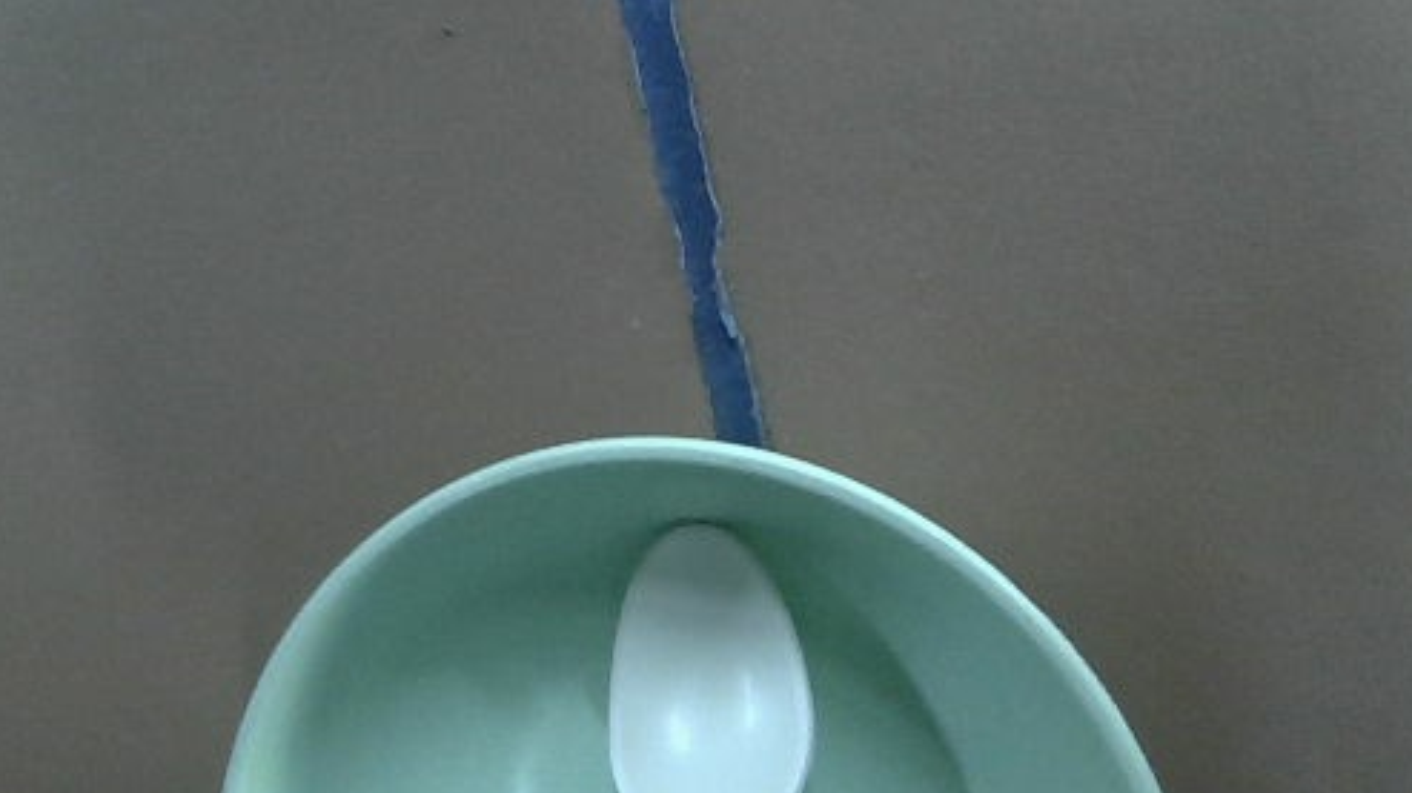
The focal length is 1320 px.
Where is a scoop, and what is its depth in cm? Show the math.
Location: (711, 679)
Opposite edges: (611, 711), (811, 711)
Span in pixels = 811 - 611 = 200 px
Physical span ~ 3.3 cm
Depth = focal length * physical span / span in pixels = 1320 * 3.3 / 200 = 21.8 cm
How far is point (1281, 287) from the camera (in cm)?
21.2
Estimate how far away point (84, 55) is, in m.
0.268
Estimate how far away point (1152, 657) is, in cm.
21.7
